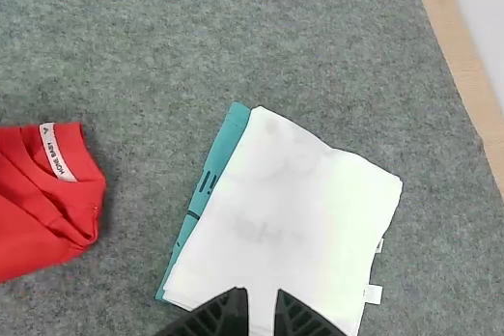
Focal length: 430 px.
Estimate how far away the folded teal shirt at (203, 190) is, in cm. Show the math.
Actual size ≈ 16.4 cm
Endpoints: (156, 295), (243, 105)
Size in pixels = √((243 - 156)² + (295 - 105)²) = 209 px
Distance = focal length × actual size / size in pixels = 430 × 16.4 / 209 = 33.7 cm
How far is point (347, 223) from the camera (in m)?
0.335
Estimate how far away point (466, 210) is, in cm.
43.1
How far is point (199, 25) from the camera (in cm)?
40.1
